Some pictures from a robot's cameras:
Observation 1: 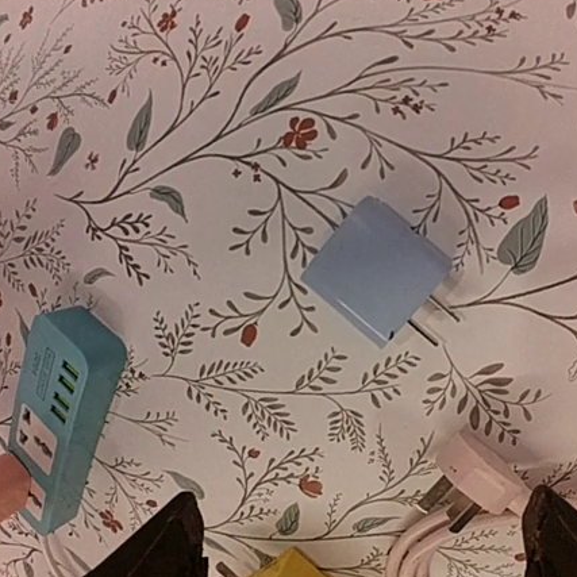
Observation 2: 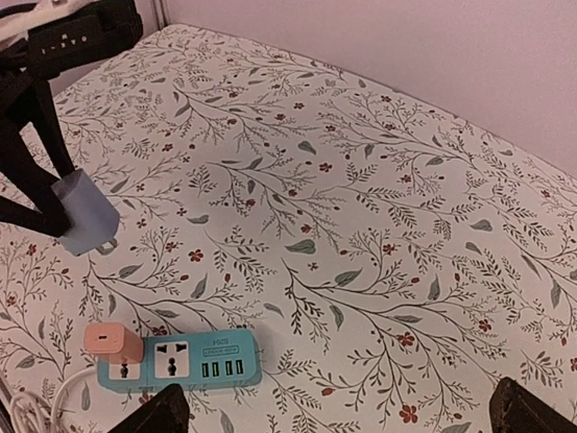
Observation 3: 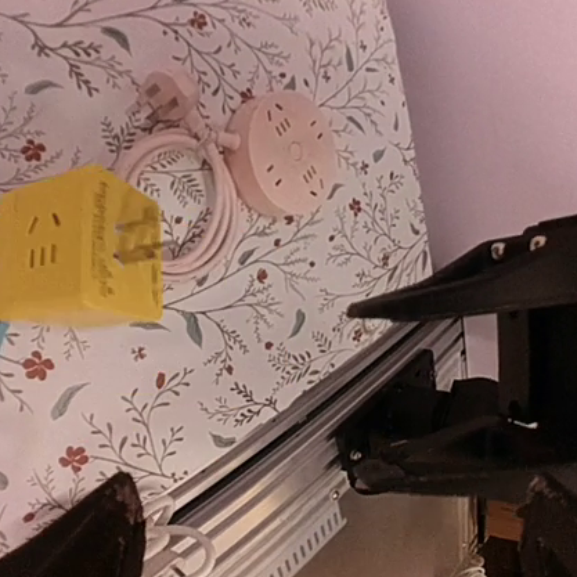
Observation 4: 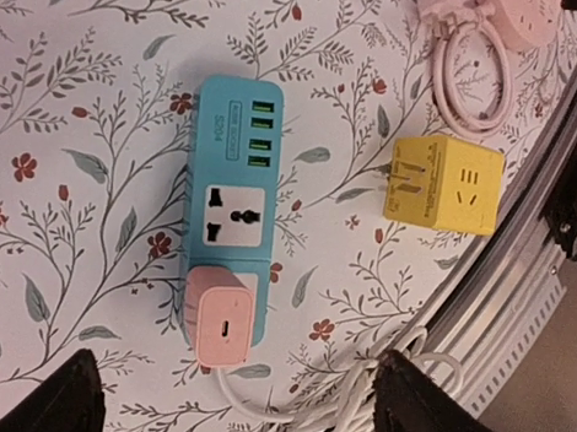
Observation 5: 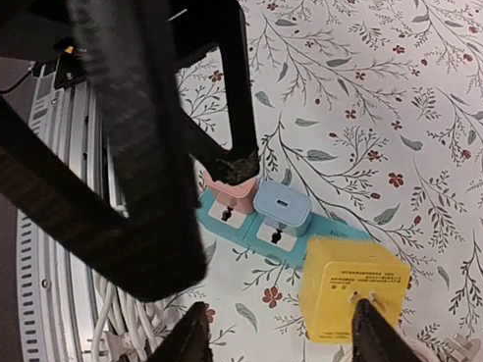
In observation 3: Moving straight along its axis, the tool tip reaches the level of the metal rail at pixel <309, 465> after 9.3 in.
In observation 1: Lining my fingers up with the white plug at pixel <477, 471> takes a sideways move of 1.7 in to the right.
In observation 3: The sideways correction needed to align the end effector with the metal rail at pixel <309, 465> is 0.9 in to the left.
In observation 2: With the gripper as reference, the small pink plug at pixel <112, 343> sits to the left.
